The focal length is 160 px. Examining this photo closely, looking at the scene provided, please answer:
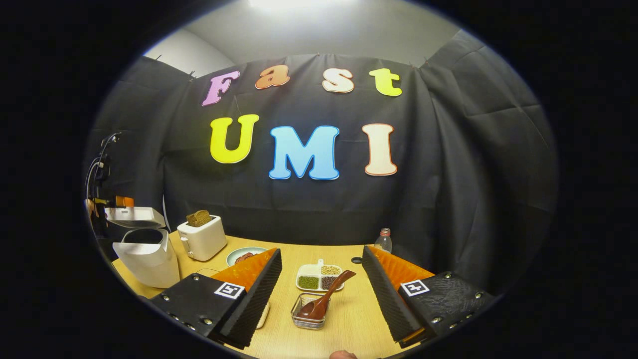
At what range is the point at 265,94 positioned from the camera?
2.488 ft

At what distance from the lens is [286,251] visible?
2.110ft

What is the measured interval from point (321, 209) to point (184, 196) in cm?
92.7

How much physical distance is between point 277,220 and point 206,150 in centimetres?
64.8

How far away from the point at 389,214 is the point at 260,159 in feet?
2.374

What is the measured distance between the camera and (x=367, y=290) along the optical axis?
366mm

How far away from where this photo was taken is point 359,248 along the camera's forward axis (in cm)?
66.6

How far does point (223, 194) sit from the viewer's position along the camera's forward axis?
30.65 inches

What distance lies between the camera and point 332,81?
0.763 m

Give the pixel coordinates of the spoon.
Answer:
[324, 297]

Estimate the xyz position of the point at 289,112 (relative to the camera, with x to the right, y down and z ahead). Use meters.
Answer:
(-0.163, -0.416, 0.759)

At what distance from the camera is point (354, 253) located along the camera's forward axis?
623 mm

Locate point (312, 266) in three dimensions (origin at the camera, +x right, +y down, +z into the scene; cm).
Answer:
(-3.0, 35.3, 51.8)

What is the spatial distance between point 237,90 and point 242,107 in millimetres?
187

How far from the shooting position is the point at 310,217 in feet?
2.484
